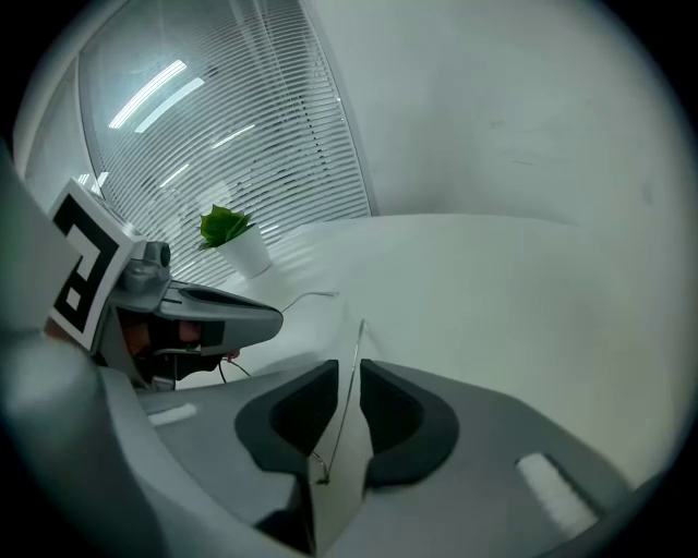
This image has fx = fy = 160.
Given point (x=372, y=128) and point (x=323, y=244), return the one closer to the camera.
Answer: point (x=323, y=244)
How much is the distance from point (x=323, y=244) to point (x=372, y=128) in millimetres?
Answer: about 479 mm
Can you tell how far point (x=492, y=220) is from the camera in millimetres?
Answer: about 256 mm
